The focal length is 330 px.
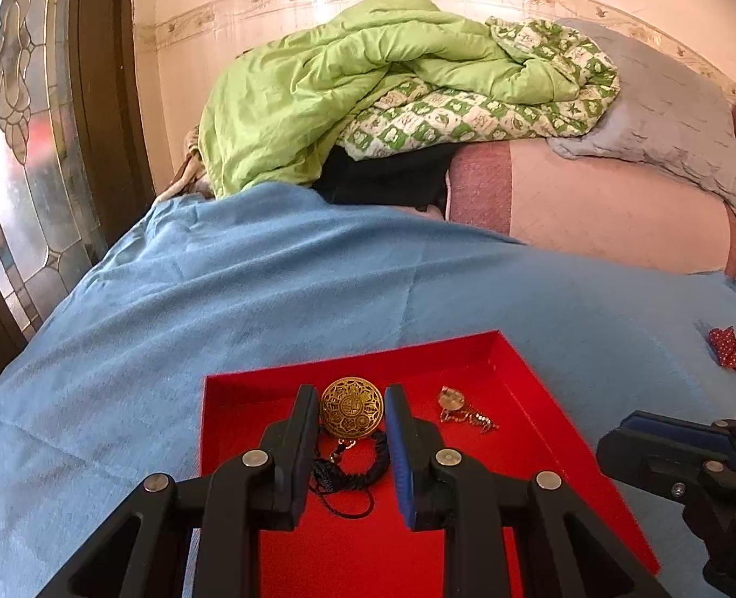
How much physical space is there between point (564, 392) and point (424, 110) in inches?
18.80

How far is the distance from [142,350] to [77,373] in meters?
0.080

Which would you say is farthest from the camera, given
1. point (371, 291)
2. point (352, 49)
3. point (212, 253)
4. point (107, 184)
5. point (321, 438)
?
point (107, 184)

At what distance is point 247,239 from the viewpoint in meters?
0.409

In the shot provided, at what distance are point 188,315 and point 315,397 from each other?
25.0cm

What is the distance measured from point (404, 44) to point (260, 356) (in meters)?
0.537

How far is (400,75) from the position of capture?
0.523 metres

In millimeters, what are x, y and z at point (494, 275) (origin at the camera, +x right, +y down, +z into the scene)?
(166, -31, 411)

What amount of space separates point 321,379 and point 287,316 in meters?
0.098

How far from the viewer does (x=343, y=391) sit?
12.0 cm

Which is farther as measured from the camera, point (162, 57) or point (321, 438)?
point (162, 57)

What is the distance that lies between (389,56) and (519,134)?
26.2 centimetres

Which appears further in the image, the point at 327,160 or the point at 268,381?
the point at 327,160

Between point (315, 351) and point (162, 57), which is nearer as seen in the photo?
point (315, 351)

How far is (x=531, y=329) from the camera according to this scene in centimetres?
32.0

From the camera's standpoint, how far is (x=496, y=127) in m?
0.477

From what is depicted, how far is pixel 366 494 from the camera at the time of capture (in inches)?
6.99

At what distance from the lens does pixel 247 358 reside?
267 mm

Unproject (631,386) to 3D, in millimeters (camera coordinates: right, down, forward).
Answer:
(266, 84, 246)

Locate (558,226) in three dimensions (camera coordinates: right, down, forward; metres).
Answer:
(0.336, -0.129, 0.504)

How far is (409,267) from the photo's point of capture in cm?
40.0

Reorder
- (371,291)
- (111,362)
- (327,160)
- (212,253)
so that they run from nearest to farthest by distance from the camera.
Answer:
(111,362) → (371,291) → (212,253) → (327,160)

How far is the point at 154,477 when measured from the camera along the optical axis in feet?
0.201
